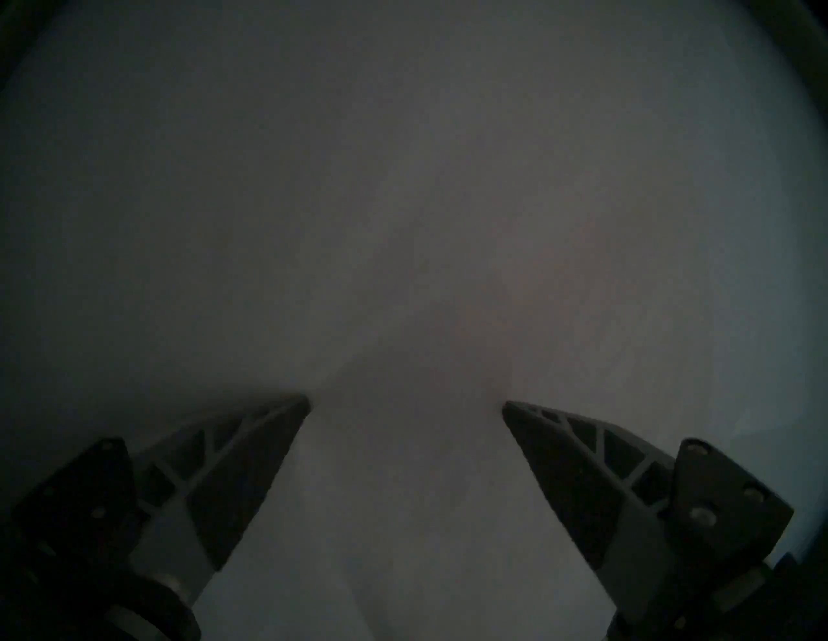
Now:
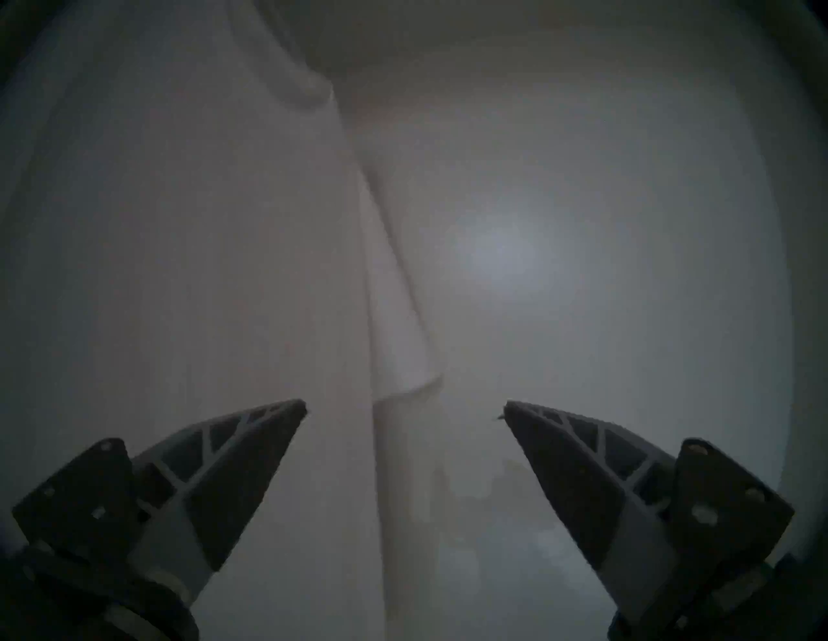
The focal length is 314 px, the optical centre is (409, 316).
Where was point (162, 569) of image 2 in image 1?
on the gripper
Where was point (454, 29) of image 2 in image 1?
out of view
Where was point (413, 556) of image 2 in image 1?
hidden
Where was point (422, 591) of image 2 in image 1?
hidden
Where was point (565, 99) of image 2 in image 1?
out of view
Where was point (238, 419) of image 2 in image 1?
on the gripper
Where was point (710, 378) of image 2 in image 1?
out of view
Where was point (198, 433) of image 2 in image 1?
on the gripper
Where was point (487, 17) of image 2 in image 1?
out of view
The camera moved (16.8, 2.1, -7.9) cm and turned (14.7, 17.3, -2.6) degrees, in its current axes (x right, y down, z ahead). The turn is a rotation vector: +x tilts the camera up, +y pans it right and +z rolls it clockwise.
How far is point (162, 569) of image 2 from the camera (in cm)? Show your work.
In image 1: it moves with the camera, so can't triangulate
Depth by eye ≈ 4.6 cm
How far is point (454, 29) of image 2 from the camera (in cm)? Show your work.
In image 1: out of view, so can't triangulate
Depth by eye ≈ 37.6 cm
